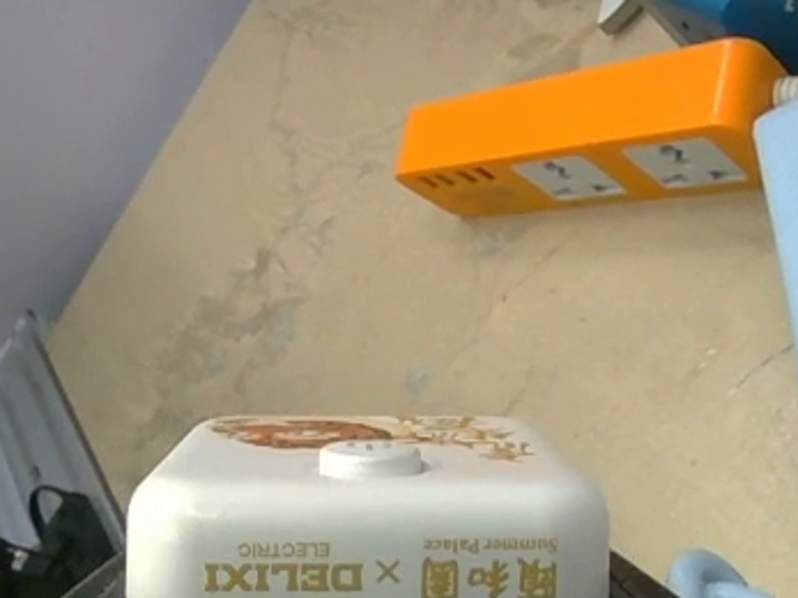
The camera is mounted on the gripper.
Query: width of the orange block at x=628, y=129 (mm)?
Result: 52
Query: So how far is the white DELIXI cube socket at x=371, y=555 from the orange block at x=628, y=129 (mm)?
Result: 273
Query: The white DELIXI cube socket at x=371, y=555 vs the orange block at x=628, y=129, which is nearer the lens?
Result: white DELIXI cube socket
